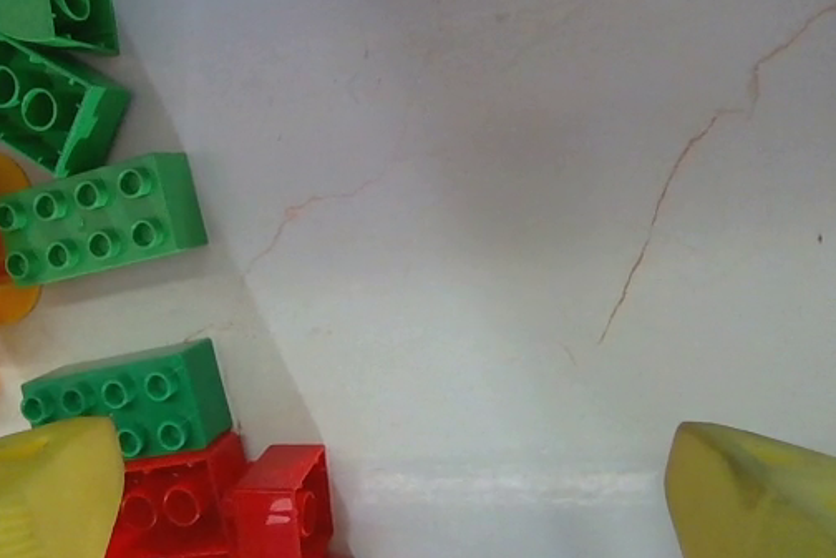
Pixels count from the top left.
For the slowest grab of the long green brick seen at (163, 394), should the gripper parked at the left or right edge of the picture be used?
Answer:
right
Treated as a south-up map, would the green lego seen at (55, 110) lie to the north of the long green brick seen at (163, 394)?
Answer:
no
